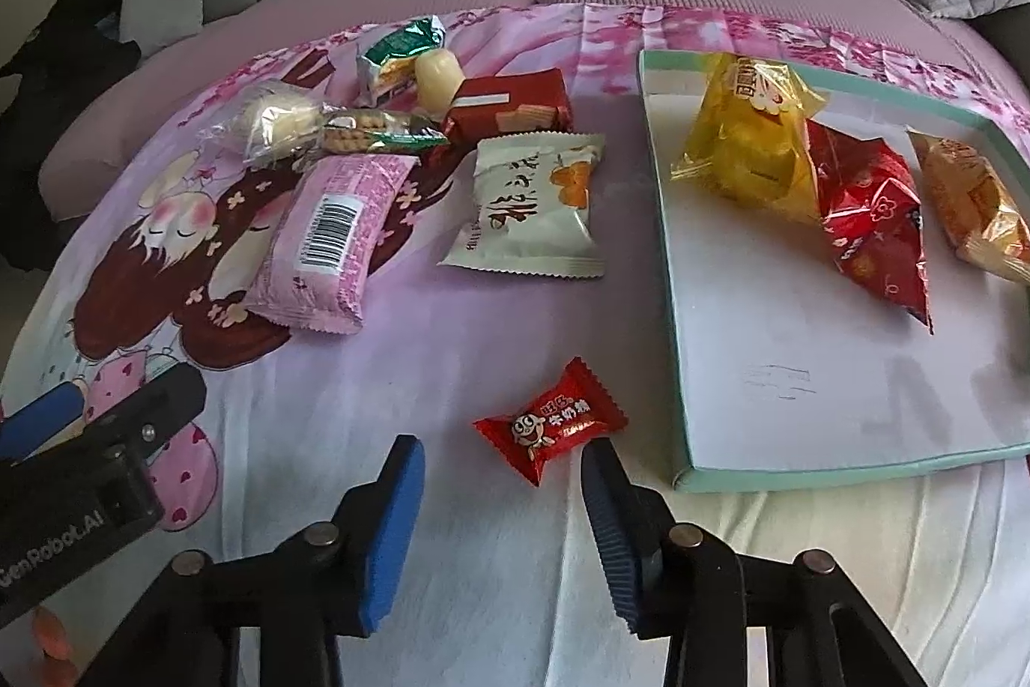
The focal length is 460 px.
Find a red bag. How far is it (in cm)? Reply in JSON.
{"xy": [873, 218], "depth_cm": 12.6}
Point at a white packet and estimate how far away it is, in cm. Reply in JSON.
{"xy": [528, 203], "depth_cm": 18.6}
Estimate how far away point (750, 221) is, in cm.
18.1
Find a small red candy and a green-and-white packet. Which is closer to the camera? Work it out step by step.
Small red candy: at (550, 420), depth: about 13.9 cm
Green-and-white packet: at (401, 53), depth: about 25.4 cm
Compare the depths: 13.9 < 25.4
Closer to the camera: small red candy
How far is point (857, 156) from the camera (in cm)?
12.6
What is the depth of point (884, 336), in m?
0.139
